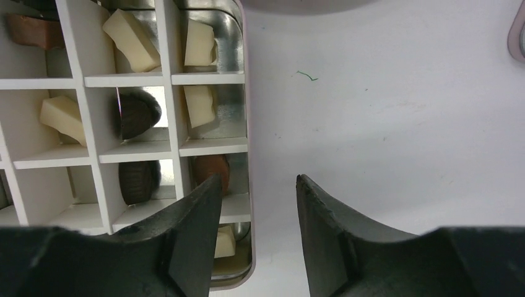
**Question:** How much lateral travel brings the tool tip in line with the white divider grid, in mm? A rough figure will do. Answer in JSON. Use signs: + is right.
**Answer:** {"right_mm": -132}

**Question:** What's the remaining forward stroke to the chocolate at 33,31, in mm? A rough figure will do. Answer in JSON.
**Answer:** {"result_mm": 57}

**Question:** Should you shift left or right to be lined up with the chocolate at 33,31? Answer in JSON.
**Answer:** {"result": "left"}

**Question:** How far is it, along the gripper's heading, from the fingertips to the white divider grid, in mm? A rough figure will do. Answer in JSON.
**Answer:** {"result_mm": 17}

